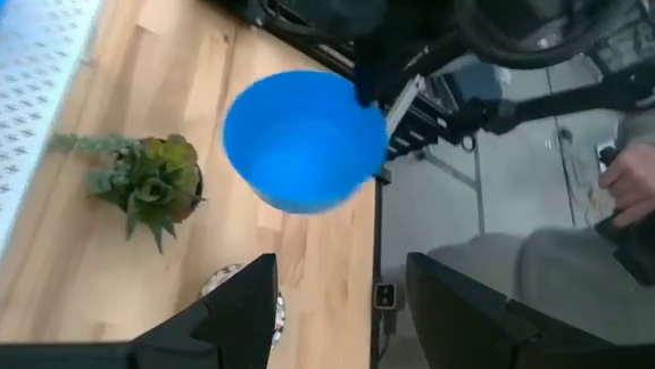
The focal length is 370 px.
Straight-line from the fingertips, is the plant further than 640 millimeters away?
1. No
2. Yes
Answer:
1. No
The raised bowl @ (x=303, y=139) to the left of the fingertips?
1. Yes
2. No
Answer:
1. Yes
